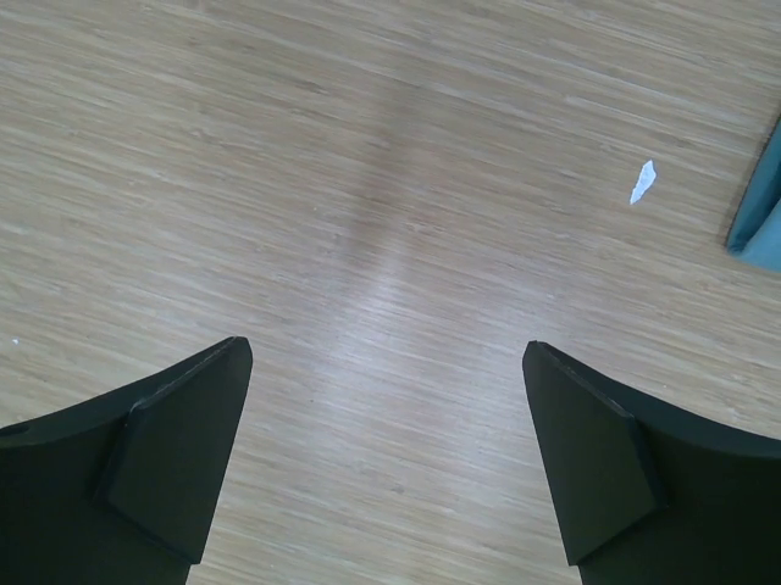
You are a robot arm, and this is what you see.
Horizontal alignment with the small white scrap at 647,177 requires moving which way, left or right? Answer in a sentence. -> Compared with the jaws, the small white scrap at 647,177 is off to the right.
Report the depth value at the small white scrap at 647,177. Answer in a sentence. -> The range from the camera to the small white scrap at 647,177 is 31.1 centimeters.
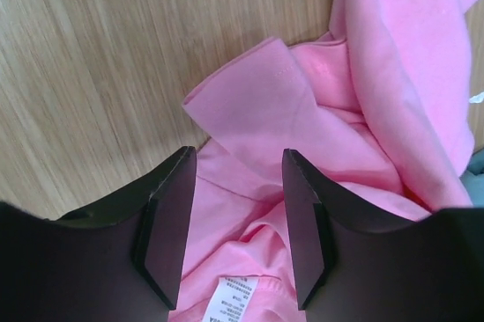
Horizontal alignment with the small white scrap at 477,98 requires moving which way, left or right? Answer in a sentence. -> Compared with the jaws, the small white scrap at 477,98 is off to the right.
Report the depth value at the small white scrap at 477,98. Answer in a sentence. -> The range from the camera to the small white scrap at 477,98 is 31.6 centimeters.
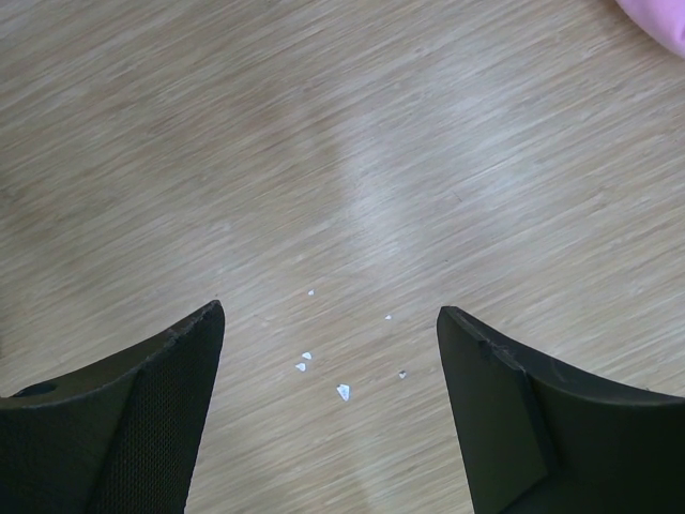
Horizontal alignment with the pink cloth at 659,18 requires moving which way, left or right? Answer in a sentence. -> Compared with the jaws, the pink cloth is off to the right.
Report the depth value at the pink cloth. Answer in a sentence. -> The range from the camera to the pink cloth is 23.7 centimeters.
